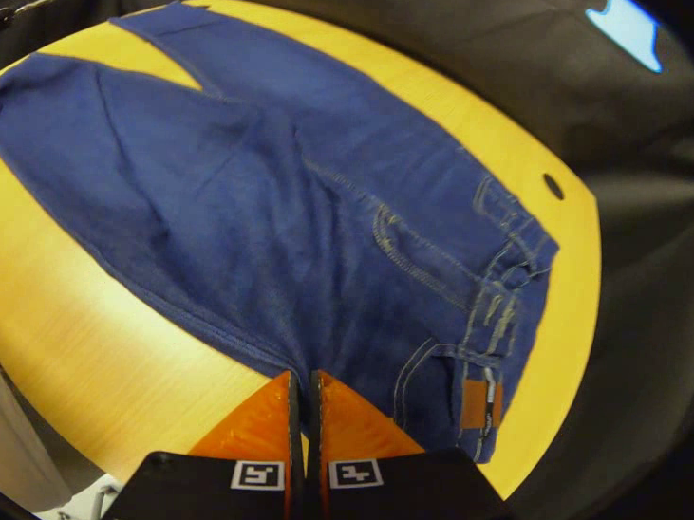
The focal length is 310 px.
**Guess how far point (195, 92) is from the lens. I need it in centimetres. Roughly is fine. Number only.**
25

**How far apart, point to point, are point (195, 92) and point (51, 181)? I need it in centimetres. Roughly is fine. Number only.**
18

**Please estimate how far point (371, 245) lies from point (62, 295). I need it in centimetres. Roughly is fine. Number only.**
24

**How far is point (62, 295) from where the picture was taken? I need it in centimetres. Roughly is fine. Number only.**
14

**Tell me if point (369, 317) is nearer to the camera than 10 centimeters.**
No.

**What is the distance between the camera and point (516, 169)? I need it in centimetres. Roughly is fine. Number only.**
40

